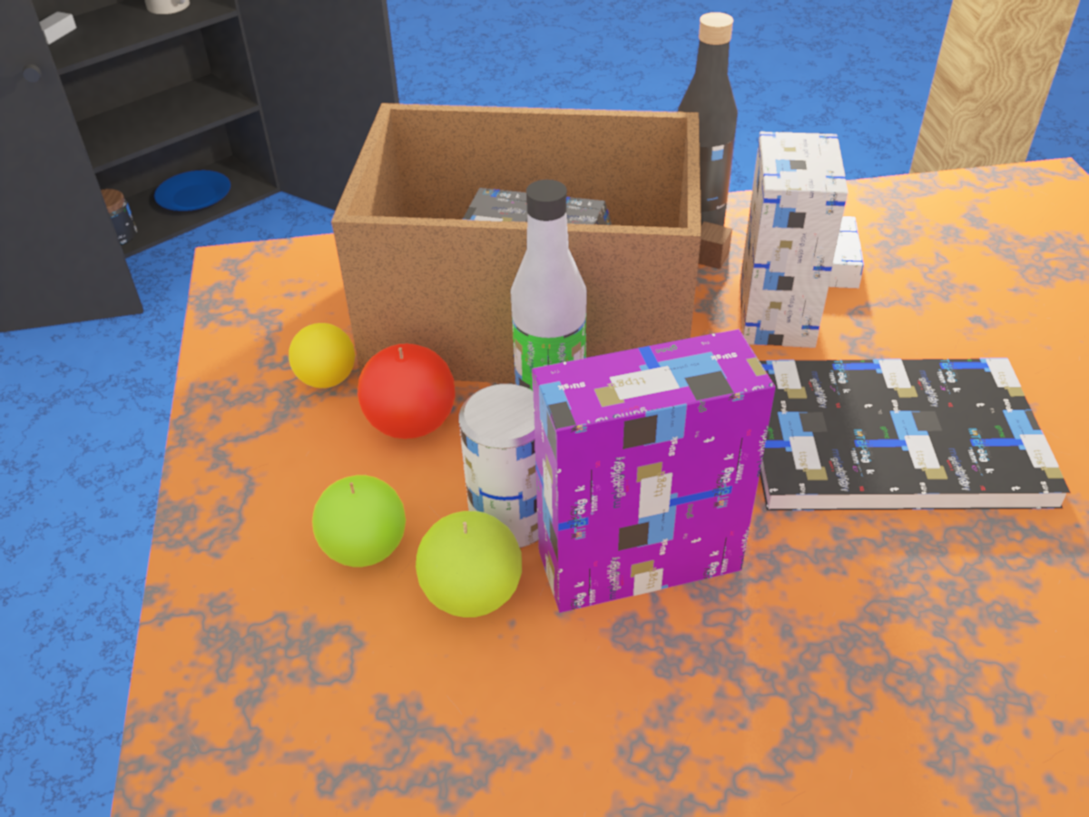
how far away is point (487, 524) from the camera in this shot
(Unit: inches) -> Approx. 29.6 inches.
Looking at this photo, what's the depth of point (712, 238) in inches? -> Approx. 41.9 inches.
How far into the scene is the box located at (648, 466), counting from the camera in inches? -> Approx. 27.1 inches.
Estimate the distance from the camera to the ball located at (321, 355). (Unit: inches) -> Approx. 36.2 inches.
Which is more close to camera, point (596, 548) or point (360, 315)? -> Point (596, 548).
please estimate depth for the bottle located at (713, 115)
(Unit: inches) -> Approx. 39.9 inches.
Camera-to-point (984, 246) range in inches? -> Approx. 43.3 inches.
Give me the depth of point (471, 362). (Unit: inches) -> Approx. 37.2 inches.
